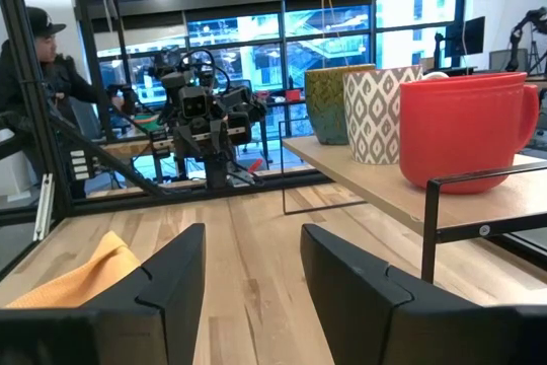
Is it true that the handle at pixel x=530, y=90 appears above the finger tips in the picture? Yes.
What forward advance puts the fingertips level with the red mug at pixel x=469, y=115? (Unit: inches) 6 inches.
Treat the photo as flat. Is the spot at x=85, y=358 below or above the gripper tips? Below.
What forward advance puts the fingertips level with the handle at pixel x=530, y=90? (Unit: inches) 7 inches.
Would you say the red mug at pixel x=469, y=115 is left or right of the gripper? Right.
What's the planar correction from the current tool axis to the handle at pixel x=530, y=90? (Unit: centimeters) Right by 22 centimeters and up by 3 centimeters.
